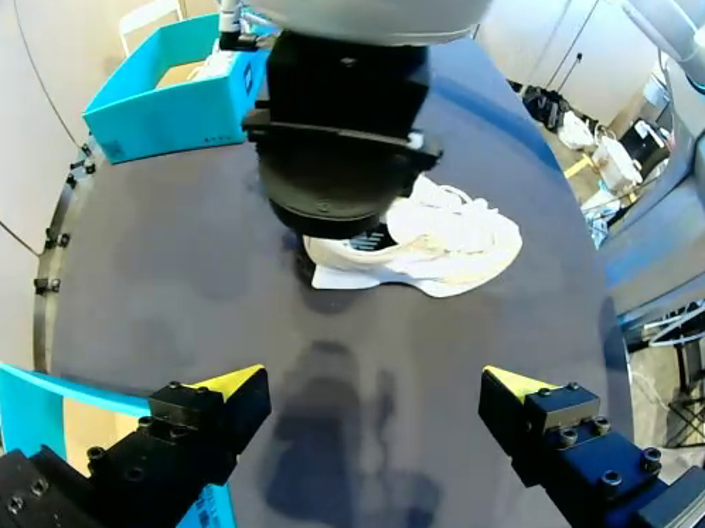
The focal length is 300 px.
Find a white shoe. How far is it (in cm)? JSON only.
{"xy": [443, 242], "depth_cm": 29.7}
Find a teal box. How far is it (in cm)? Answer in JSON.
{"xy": [139, 119], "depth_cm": 33.3}
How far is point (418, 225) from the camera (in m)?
0.30
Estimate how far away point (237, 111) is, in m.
0.39
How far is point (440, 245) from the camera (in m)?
0.30
